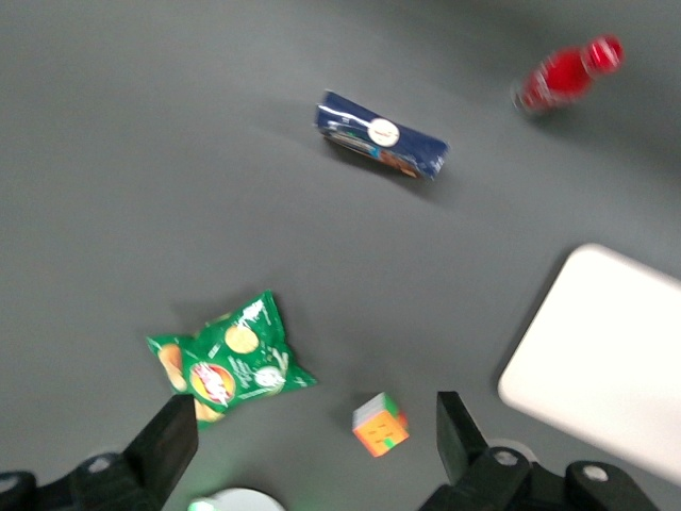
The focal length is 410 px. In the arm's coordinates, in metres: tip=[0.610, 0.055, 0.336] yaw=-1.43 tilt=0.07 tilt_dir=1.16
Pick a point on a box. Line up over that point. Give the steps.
Box: at (382, 147)
Spot straight below the gripper: (351, 261)
Offset right in the picture ≈ 0.039 m
Offset up in the picture ≈ 0.141 m
Picture right, in the arm's axes = (cos(yaw), sin(yaw)) = (cos(-1.43), sin(-1.43)) = (0.140, -0.990)
Picture up, in the arm's axes = (-sin(yaw), cos(yaw)) = (0.990, 0.140)
Move = offset right × picture right + offset up × picture up = 0.039 × (0.140, -0.990) + 0.141 × (0.990, 0.140) = (0.145, -0.019) m
Target = tip + move = (0.610, 0.055) + (0.145, -0.019) = (0.755, 0.036) m
Distance to move = √(0.145² + (-0.019)²) = 0.146 m
Lined up already (within 0.02 m)? 0.146 ≥ 0.02, so no
